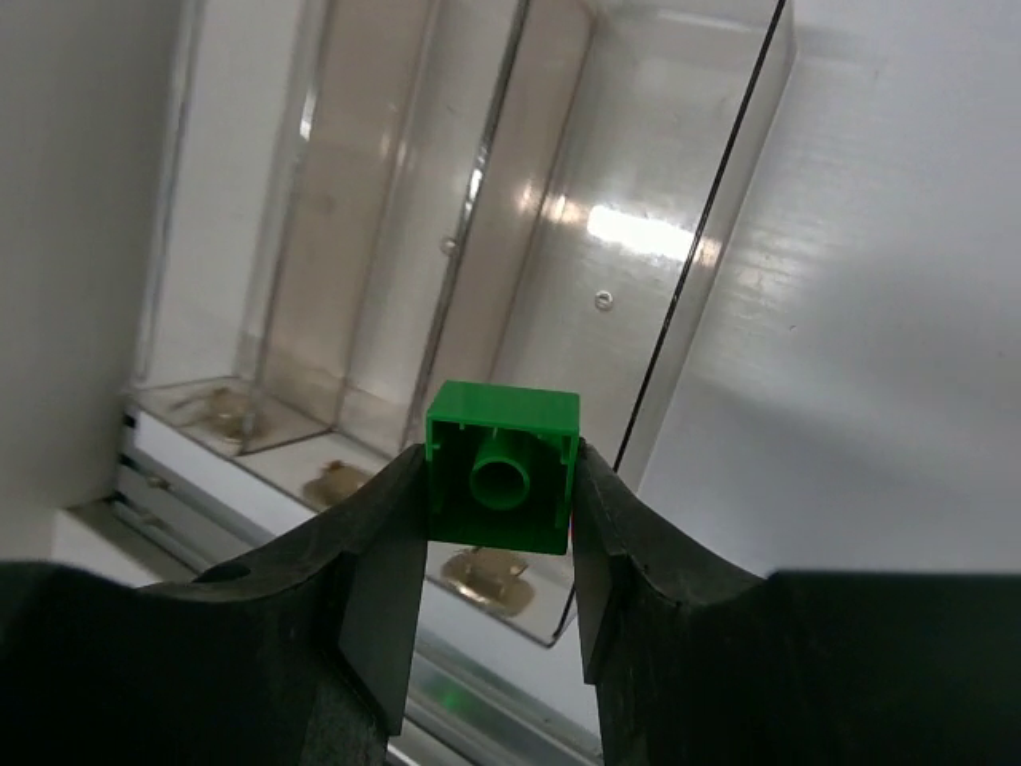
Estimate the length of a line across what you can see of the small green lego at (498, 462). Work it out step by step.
Actual span ≈ 3.8 cm
Edges: (490, 545), (506, 387)
Span in pixels = sqrt((506 - 490)^2 + (545 - 387)^2) = 159 px
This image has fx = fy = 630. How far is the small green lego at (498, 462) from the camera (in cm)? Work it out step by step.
Distance from the camera = focal length * actual span / span in pixels = 630 * 3.8 / 159 = 15.1 cm
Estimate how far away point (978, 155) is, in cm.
20.3
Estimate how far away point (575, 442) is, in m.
0.133
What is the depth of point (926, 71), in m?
0.207
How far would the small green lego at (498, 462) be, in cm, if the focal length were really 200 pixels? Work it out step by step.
Distance from the camera = focal length * actual span / span in pixels = 200 * 3.8 / 159 = 4.8 cm
